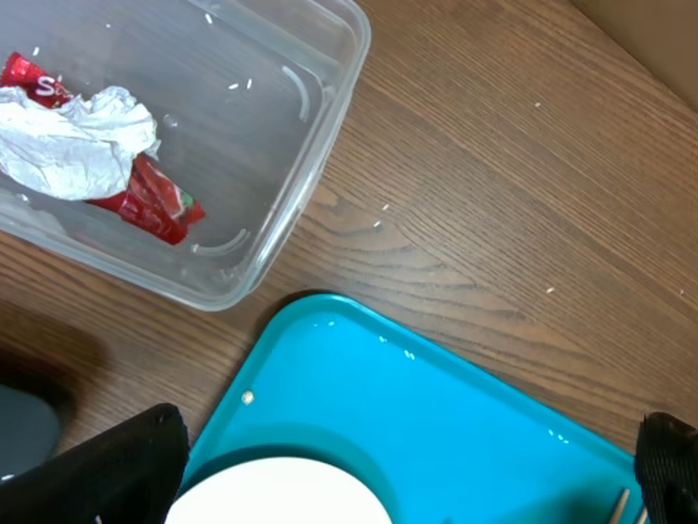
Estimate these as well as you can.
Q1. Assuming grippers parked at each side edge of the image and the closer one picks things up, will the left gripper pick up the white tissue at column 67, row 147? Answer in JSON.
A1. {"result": "yes"}

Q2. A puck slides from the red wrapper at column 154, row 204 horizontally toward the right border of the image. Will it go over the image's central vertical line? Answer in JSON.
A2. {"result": "yes"}

